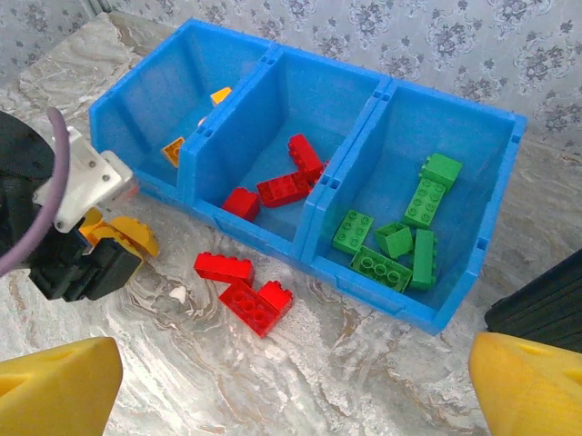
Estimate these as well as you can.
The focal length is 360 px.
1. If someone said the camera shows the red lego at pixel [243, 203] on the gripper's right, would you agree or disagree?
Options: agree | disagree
disagree
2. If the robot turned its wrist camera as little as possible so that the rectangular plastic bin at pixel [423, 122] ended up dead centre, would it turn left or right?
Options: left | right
right
